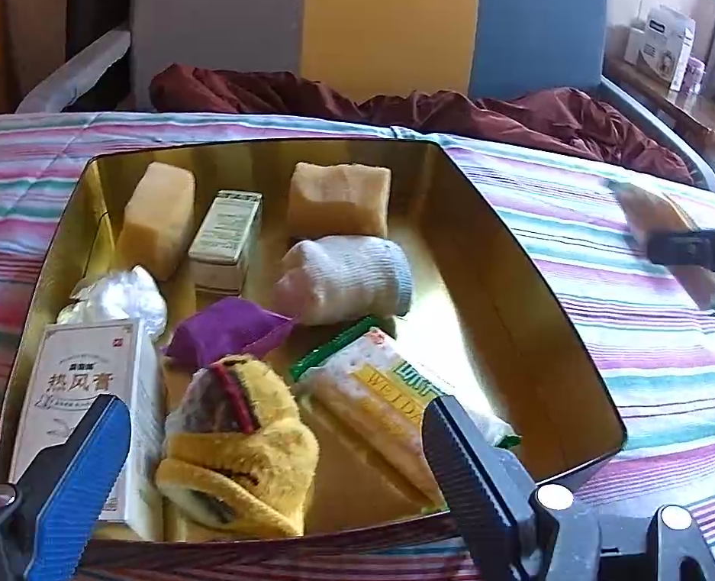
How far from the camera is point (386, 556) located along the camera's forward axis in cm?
18.2

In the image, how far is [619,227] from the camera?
434mm

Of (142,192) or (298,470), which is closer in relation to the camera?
(298,470)

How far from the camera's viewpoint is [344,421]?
218 millimetres

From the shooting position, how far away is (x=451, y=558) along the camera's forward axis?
0.605ft

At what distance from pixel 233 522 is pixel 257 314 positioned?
10.1 cm

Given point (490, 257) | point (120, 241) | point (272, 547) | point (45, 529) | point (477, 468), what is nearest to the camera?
point (45, 529)

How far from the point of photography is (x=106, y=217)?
318 millimetres

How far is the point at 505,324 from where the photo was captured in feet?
0.965

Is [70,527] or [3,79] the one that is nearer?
[70,527]

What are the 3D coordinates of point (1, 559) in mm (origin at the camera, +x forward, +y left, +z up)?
(47, 51, -42)

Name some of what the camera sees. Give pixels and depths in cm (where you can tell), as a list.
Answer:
- matching snack packet [384, 394]: 21.4 cm
- white carton [87, 394]
- yellow sock [239, 448]: 16.2 cm
- gold tin box [514, 288]: 28.1 cm
- white rolled sock [347, 272]: 25.3 cm

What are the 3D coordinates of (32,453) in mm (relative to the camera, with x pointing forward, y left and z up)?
(136, 118, -63)

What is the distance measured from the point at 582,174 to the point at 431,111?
0.198 m

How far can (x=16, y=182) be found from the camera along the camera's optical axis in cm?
34.5

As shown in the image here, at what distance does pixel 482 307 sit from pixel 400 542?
0.173m

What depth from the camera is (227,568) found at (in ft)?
0.550

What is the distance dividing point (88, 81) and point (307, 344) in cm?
68.0
